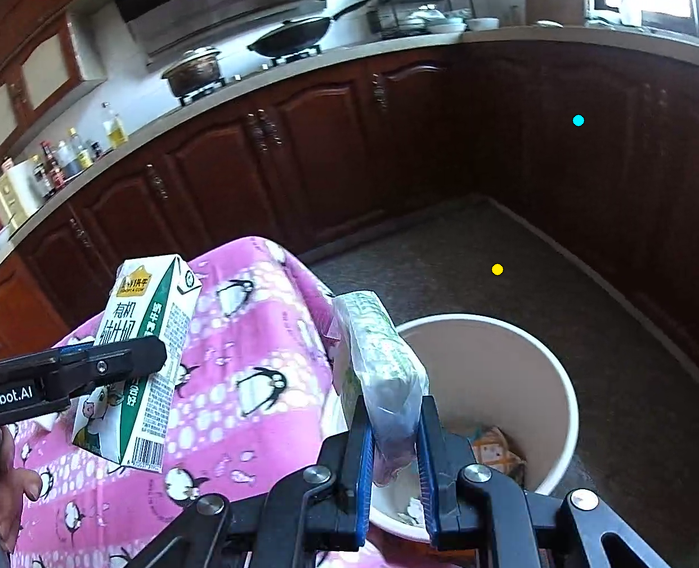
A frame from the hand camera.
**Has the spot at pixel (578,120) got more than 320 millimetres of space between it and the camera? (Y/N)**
Y.

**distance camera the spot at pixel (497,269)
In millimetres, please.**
1154 millimetres.

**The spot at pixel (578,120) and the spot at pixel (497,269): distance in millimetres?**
604 millimetres.

